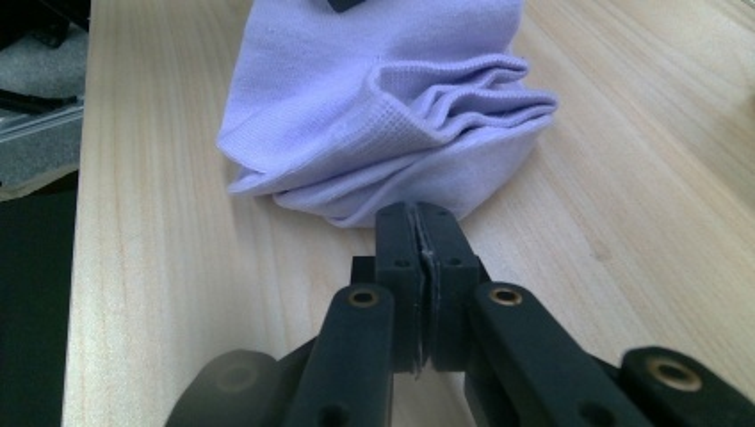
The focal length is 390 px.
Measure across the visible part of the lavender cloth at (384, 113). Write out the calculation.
Actual span ≈ 8.9 cm
Edge pixels: (225, 113), (549, 113)
Apparent span = 549 - 225 = 324 px
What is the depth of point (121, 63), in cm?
16.9
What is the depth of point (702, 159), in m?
0.125
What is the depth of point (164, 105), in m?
0.153
